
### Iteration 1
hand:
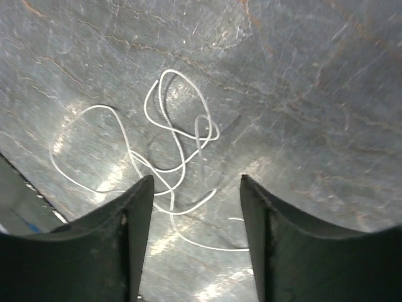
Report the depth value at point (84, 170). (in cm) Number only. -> 25.2

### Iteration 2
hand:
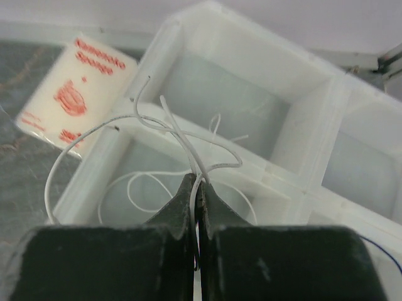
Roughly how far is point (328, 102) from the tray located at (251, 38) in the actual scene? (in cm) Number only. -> 9.5
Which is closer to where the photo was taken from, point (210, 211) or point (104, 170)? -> point (210, 211)
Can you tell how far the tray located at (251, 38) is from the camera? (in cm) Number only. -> 23.6
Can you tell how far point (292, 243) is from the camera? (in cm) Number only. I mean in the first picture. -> 6.7
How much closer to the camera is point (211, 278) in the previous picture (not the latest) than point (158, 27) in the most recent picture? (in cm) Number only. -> 4.3
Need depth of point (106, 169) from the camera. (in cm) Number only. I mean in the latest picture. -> 21.9
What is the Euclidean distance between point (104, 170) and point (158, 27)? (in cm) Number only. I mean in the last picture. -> 17.9
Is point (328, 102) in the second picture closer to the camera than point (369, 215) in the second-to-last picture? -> no
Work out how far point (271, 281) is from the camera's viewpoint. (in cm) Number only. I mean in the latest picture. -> 3.0
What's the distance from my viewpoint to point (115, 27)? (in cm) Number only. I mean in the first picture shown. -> 18.4
